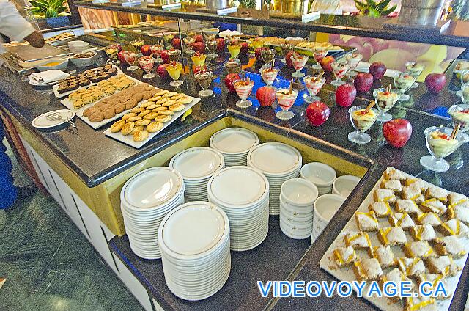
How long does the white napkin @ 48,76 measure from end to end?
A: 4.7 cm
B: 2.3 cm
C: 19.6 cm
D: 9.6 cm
C
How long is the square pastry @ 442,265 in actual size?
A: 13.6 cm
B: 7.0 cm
B
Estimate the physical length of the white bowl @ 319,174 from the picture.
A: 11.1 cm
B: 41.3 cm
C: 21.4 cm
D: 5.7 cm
A
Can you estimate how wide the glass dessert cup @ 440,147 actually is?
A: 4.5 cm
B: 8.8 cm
B
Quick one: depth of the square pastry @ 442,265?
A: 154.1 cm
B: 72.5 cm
B
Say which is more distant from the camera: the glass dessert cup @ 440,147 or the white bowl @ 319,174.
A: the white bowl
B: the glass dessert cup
A
